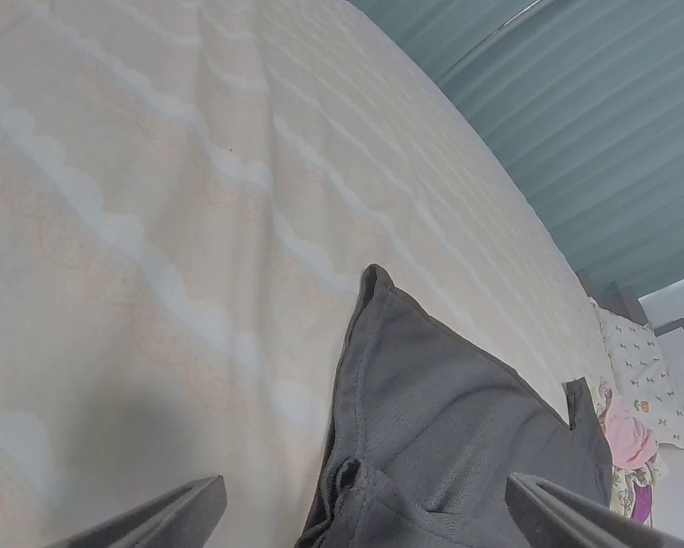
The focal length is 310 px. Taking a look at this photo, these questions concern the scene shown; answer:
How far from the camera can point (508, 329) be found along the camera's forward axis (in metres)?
0.32

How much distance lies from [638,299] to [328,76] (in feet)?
7.01

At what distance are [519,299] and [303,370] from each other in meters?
0.38

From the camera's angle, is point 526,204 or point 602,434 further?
point 526,204

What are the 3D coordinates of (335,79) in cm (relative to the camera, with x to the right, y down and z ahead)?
(-1.1, -24.8, 36.6)

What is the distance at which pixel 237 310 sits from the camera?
128mm

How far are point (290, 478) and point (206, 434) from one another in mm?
39

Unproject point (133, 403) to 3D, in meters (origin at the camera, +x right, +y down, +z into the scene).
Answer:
(-0.072, 0.041, 0.087)

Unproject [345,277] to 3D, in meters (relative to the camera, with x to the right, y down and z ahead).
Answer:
(0.002, 0.002, 0.186)

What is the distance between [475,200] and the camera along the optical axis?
0.49m

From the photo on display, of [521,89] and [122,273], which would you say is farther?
[521,89]

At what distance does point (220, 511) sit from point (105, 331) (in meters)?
0.07

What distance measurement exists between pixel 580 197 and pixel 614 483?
4.618 ft

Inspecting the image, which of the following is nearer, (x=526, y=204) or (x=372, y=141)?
(x=372, y=141)

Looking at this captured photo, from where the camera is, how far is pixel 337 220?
211 mm

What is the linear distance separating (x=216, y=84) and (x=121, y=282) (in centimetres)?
17.2

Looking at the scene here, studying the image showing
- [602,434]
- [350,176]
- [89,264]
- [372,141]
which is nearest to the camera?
[89,264]

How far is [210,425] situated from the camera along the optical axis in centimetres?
9.8

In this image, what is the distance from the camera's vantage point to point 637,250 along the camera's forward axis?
1.30 meters

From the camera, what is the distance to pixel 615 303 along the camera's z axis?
4.590ft

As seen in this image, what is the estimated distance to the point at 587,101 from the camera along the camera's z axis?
1059mm

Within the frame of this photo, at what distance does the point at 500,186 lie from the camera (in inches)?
30.34

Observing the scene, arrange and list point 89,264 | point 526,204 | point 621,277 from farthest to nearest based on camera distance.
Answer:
point 621,277, point 526,204, point 89,264
